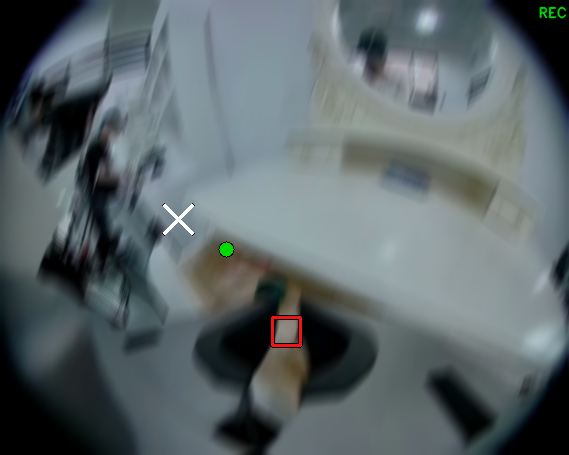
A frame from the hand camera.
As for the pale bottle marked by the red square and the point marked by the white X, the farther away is the point marked by the white X.
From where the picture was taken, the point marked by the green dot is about 28.4 cm away.
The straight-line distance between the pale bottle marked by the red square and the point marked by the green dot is 20.6 cm.
